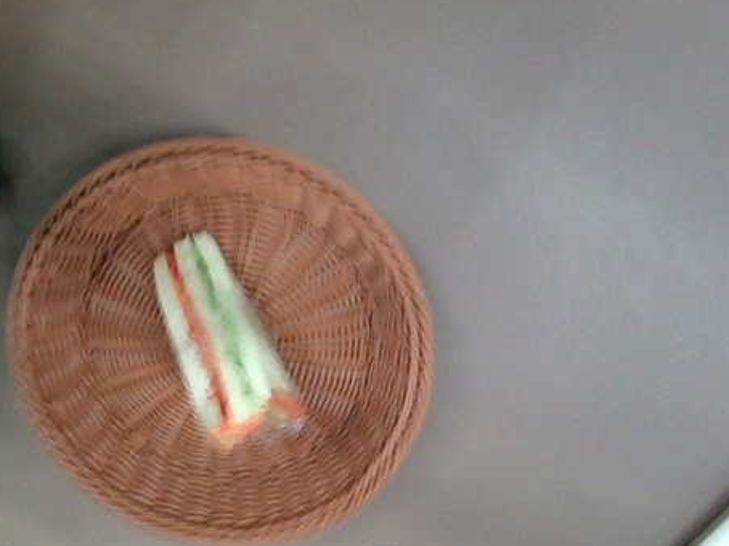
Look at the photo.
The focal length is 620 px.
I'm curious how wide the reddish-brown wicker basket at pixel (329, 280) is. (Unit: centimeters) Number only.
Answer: 28.1
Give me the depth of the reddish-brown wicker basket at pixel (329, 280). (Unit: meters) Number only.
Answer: 0.433
